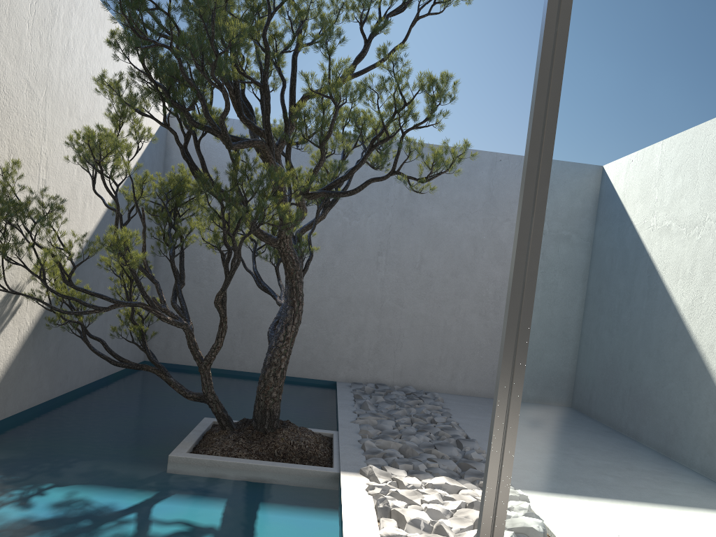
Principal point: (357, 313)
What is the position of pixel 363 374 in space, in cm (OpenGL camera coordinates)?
(7, -69, -697)

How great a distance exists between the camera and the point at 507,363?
1.06 metres

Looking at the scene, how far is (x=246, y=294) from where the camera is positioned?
6866 mm

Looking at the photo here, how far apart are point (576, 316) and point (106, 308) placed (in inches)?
117

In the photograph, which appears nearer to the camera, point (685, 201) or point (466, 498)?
point (685, 201)

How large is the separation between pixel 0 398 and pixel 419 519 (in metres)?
2.72

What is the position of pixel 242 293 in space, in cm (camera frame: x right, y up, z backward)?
(-128, 22, -687)

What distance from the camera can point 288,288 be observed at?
4.01 metres

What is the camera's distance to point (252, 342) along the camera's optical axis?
6897 millimetres

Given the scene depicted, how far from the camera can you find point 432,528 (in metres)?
2.90

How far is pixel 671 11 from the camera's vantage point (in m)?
1.05

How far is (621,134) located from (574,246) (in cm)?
21

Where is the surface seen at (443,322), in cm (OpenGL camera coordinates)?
(97, -11, -698)

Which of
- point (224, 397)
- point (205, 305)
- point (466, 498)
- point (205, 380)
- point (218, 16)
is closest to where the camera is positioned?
point (218, 16)

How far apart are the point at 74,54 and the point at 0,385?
2324 millimetres

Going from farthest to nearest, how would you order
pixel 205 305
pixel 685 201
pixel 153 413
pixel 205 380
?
pixel 205 305
pixel 153 413
pixel 205 380
pixel 685 201

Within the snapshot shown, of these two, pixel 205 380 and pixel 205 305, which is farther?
pixel 205 305

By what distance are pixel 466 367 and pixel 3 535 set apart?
5.27 m

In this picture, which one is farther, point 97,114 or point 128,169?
point 97,114

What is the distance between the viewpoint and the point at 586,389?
3.53 ft

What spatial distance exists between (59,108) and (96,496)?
269 centimetres

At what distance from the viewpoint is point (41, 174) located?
4.05 metres

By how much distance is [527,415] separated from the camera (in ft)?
3.53
